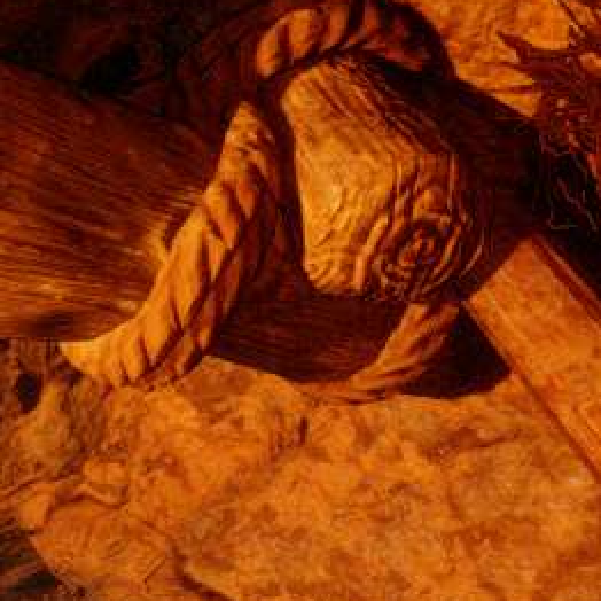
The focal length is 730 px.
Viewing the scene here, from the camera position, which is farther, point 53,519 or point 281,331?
point 53,519

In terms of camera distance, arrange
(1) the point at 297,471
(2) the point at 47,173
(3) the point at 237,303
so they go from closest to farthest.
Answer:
(2) the point at 47,173, (3) the point at 237,303, (1) the point at 297,471

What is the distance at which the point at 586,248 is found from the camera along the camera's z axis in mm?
1444

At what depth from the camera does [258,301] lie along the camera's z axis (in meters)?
1.13

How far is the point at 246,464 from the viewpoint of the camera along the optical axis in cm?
226

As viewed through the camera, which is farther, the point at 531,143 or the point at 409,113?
the point at 531,143

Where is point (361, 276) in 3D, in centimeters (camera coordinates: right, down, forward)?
(10, -4, 110)

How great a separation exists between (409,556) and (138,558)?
0.80m

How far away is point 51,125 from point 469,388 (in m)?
1.17

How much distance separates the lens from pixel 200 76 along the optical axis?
1.15 m

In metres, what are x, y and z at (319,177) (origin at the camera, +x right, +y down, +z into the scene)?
(0.04, -0.18, 1.07)

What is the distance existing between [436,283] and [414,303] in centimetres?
15

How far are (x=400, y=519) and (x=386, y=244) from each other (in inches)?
42.5

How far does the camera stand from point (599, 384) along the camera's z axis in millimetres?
1080

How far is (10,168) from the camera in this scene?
2.98 feet

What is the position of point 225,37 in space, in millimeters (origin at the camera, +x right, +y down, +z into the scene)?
(-105, -402, 1159)

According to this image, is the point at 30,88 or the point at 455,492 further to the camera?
the point at 455,492

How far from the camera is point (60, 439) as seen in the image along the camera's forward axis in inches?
87.0

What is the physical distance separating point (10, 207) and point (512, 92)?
2.81 feet

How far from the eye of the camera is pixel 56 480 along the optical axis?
2.26 meters

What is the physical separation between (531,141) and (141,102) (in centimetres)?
70

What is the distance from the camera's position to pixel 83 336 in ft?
3.70

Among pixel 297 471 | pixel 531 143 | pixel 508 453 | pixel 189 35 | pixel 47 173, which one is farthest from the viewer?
pixel 297 471
